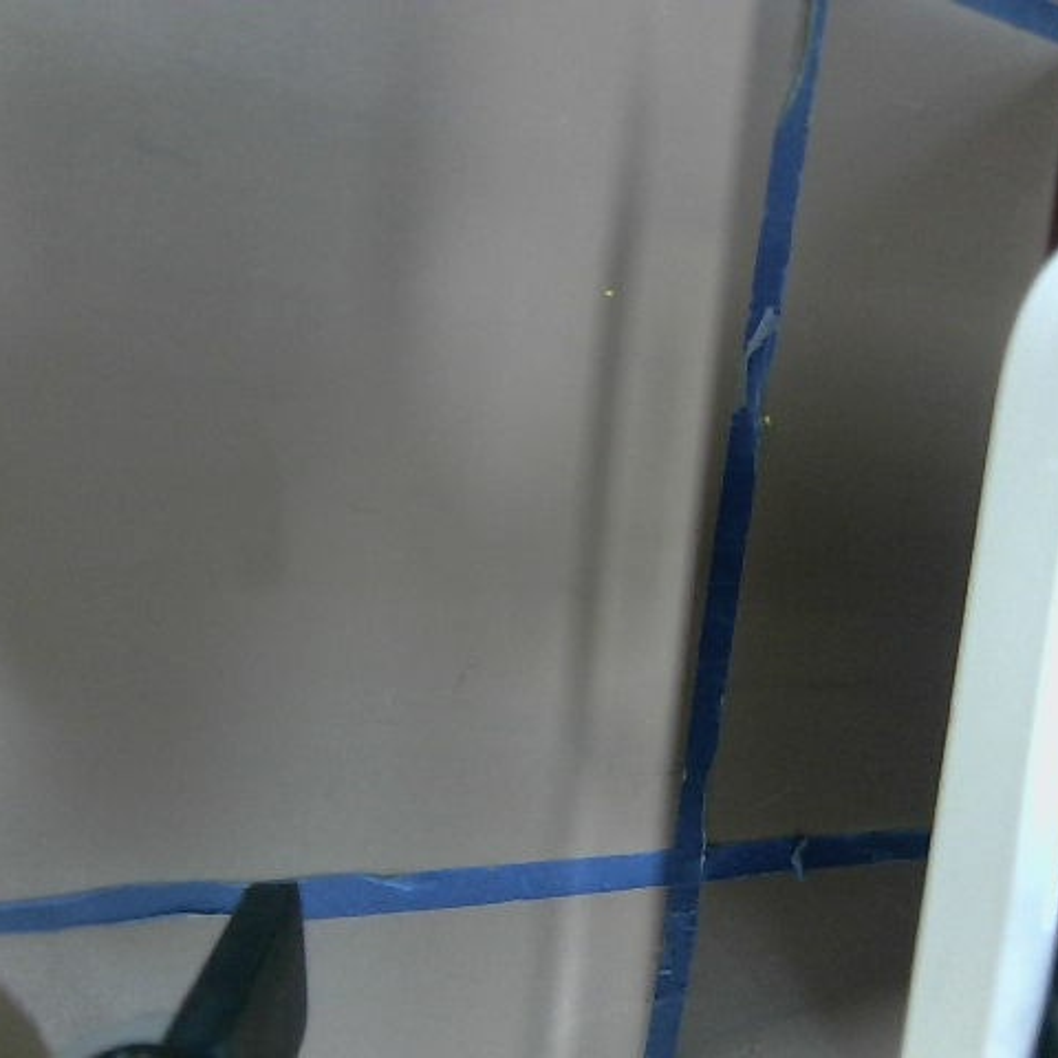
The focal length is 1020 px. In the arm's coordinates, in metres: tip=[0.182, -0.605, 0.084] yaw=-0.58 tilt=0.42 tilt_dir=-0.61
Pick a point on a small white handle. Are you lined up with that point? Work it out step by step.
Small white handle: at (1019, 662)
Going straight down, the gripper lands at: (425, 730)
Offset right in the image ≈ 0.020 m
Offset up in the image ≈ 0.049 m
Image right, in the arm's axes = (cos(yaw), sin(yaw)) = (cos(-0.58), sin(-0.58)) = (0.836, -0.548)
Image up, in the arm's axes = (-sin(yaw), cos(yaw)) = (0.548, 0.836)
Move = offset right × image right + offset up × image up = 0.020 × (0.836, -0.548) + 0.049 × (0.548, 0.836) = (0.044, 0.030) m
Target = tip + move = (0.182, -0.605) + (0.044, 0.030) = (0.226, -0.575) m
Distance to move = √(0.044² + 0.030²) = 0.053 m
Lined up (within 0.02 m)? 0.053 ≥ 0.02, so no
